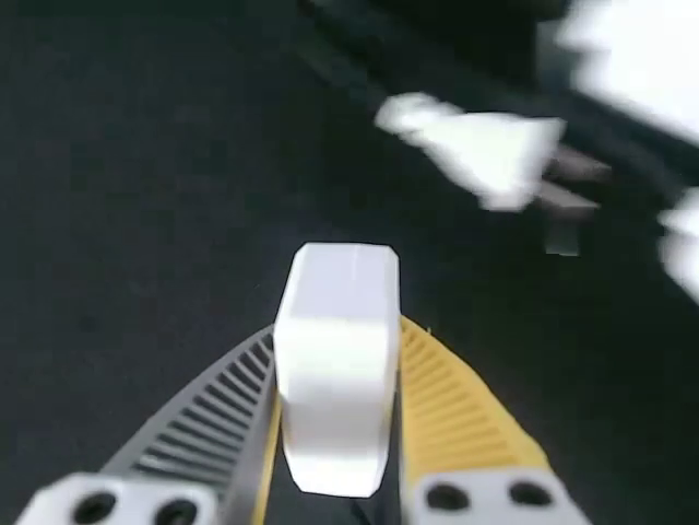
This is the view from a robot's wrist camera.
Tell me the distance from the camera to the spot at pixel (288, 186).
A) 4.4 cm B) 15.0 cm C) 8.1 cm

B

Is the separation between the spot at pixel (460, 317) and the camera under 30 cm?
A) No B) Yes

B

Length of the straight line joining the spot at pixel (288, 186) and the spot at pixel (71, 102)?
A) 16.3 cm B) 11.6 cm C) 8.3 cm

C

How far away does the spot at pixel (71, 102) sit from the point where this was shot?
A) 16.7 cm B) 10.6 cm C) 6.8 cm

A

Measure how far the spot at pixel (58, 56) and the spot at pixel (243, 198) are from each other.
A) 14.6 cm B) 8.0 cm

B

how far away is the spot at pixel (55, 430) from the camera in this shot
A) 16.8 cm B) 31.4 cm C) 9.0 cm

A

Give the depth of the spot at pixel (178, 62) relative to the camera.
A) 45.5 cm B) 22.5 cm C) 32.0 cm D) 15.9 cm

D

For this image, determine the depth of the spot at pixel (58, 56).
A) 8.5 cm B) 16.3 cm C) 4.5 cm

B

